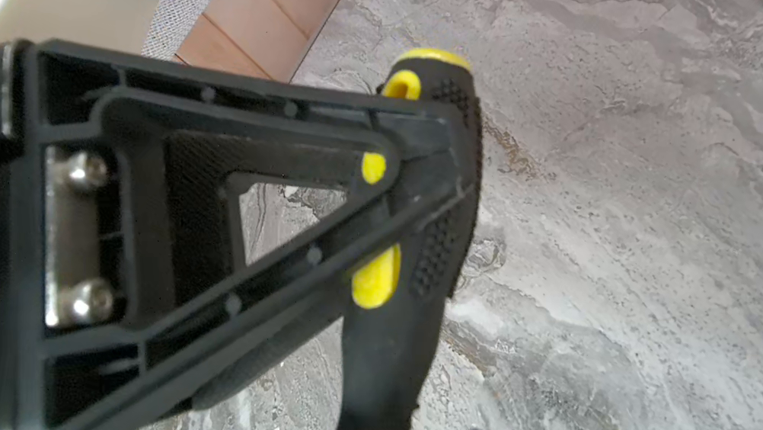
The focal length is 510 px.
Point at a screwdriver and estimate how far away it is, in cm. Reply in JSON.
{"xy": [405, 283], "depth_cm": 9.6}
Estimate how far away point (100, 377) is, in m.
0.08
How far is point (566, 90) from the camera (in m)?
0.35
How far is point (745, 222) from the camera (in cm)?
24.9
